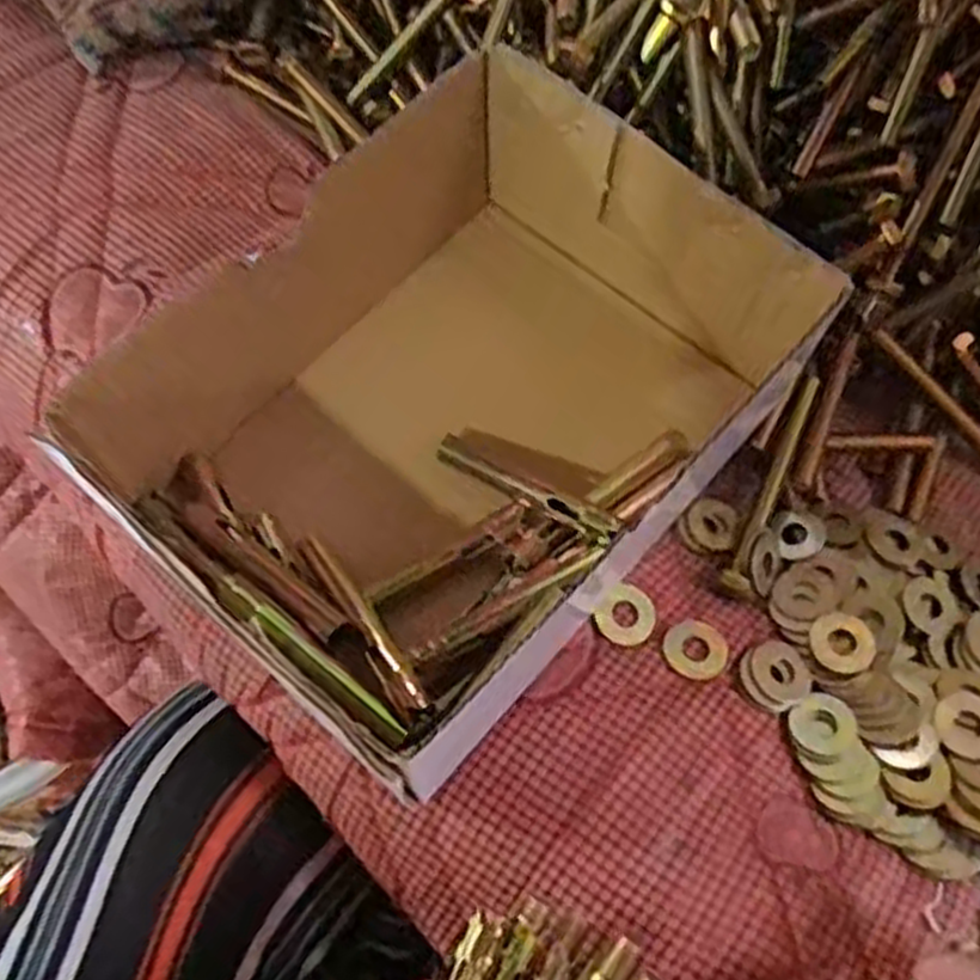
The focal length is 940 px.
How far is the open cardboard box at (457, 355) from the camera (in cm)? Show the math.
Opposite edges: (643, 133), (210, 618)
Physical size: about 19.6 cm
Size in pixels = sqrt((643 - 210)^2 + (618 - 133)^2) = 650 px
Depth = focal length * physical size / size in pixels = 940 * 19.6 / 650 = 28.3 cm
